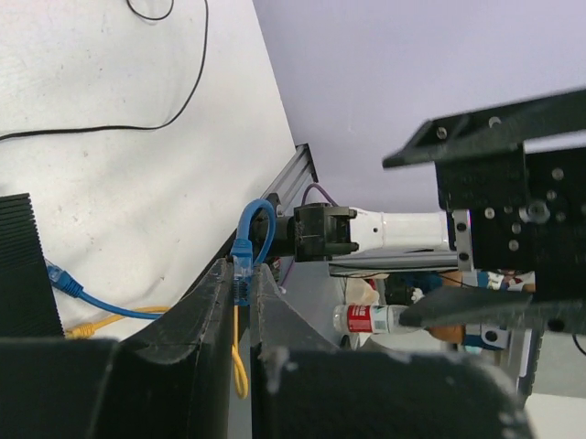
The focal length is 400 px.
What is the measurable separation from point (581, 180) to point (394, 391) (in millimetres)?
256

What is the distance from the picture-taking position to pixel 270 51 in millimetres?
775

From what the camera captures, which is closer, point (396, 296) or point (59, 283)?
point (59, 283)

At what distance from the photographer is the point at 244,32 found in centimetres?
65.2

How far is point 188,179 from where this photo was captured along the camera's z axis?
0.485 meters

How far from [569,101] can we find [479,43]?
556 mm

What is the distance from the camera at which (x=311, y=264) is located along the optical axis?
842 millimetres

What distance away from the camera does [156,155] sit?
435 millimetres

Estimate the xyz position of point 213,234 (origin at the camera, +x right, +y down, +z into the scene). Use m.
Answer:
(-0.107, 0.020, 0.526)

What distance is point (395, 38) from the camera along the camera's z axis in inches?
27.88

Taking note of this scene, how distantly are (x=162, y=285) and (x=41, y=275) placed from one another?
0.161 m

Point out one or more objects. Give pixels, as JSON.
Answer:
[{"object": "blue plug", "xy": [242, 260]}]

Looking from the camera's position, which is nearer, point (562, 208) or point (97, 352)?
point (97, 352)

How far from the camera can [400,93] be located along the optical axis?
2.465 ft

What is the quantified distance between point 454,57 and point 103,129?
594mm

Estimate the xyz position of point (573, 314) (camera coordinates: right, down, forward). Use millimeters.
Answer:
(144, 49, 216)

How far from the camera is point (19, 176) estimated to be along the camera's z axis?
29.0cm
